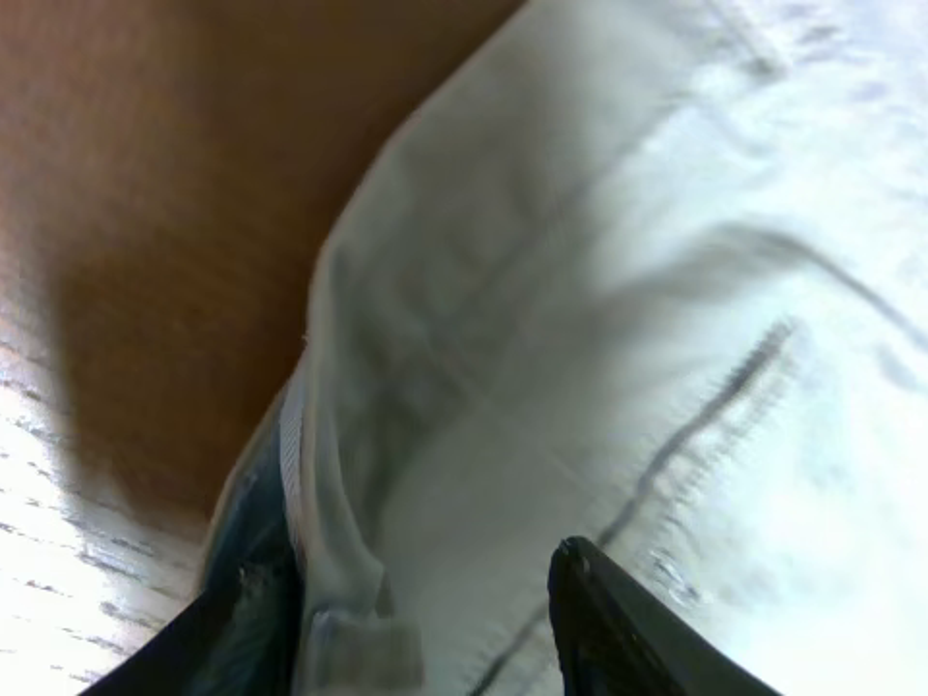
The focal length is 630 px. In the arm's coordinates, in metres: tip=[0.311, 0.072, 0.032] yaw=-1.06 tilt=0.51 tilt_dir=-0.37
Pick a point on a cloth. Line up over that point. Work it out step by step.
Cloth: pixel (673, 350)
Where the gripper would land: (340, 480)
Error right in the image ≈ 0.087 m
Error up in the image ≈ 0.025 m
Image right, in the arm's axes = (cos(yaw), sin(yaw)) = (cos(-1.06), sin(-1.06)) = (0.489, -0.872)
Image up, in the arm's axes = (-sin(yaw), cos(yaw)) = (0.872, 0.489)
Move = error right * image right + error up * image up = 0.087 * (0.489, -0.872) + 0.025 * (0.872, 0.489) = (0.064, -0.064) m
New position = tip + move = (0.311, 0.072) + (0.064, -0.064) = (0.375, 0.008) m
Distance to move = sqrt(0.064^2 + (-0.064)^2) = 0.091 m
Lined up before moving (within 0.02 m)? 0.091 >= 0.02, so no
